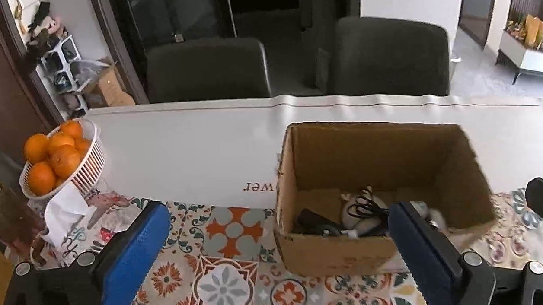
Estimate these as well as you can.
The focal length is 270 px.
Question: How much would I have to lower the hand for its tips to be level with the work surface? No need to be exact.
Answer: approximately 10 inches

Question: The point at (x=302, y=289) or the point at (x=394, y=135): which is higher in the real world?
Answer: the point at (x=394, y=135)

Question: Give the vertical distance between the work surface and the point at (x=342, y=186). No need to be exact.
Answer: approximately 1 inch

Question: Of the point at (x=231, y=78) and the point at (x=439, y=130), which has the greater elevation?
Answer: the point at (x=439, y=130)

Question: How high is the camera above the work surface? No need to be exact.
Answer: approximately 15 inches

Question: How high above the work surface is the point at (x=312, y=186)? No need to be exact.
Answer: approximately 1 inch

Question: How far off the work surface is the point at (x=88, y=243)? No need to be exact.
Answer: approximately 2 inches

